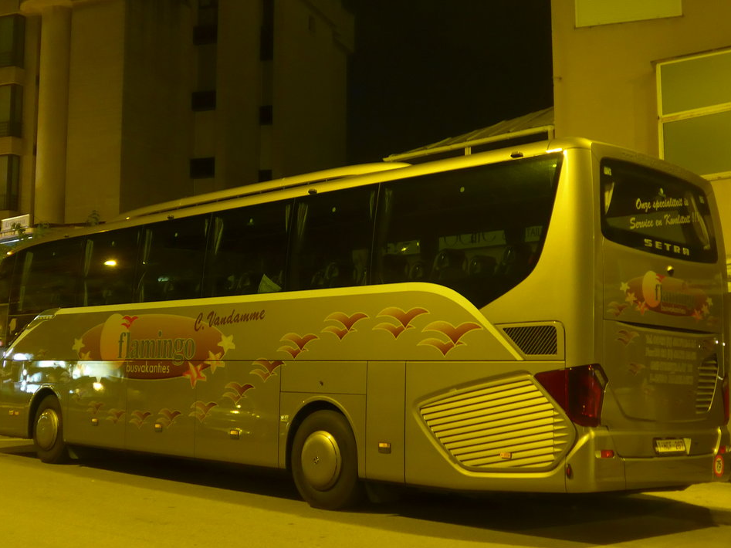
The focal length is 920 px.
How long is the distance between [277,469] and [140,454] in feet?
17.2

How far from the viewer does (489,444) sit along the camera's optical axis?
29.2ft

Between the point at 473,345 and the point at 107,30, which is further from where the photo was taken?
the point at 107,30

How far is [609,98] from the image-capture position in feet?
50.3

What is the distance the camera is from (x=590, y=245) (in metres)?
8.54

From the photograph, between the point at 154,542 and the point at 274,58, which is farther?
the point at 274,58

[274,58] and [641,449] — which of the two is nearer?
[641,449]

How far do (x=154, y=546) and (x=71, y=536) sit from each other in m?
0.93

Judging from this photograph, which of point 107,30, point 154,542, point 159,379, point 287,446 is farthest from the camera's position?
point 107,30

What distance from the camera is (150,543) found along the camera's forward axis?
819cm

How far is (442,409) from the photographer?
938 cm

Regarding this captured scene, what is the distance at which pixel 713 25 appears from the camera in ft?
47.2

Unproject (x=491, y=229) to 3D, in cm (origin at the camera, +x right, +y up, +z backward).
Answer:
(125, 44, -913)

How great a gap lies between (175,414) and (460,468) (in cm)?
511

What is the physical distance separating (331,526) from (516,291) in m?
3.05

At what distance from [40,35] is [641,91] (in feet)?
124

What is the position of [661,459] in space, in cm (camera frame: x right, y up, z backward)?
(285, -179, -898)

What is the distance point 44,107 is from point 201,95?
7.46m

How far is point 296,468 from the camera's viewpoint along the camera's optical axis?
10906mm

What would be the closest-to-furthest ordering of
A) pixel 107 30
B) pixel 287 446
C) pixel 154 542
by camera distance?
pixel 154 542
pixel 287 446
pixel 107 30

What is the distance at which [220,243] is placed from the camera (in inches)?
482

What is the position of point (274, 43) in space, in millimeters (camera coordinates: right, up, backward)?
(-4707, 11908, -47135)

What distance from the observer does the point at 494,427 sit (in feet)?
29.1
